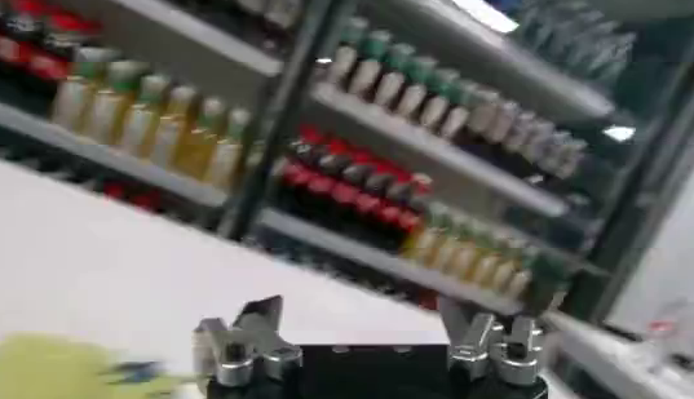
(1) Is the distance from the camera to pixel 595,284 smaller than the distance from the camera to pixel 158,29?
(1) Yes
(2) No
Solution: (2)
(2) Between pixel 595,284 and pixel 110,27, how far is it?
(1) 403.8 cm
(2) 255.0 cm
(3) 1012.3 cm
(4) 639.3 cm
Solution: (2)
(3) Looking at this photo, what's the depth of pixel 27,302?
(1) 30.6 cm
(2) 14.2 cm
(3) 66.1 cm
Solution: (1)
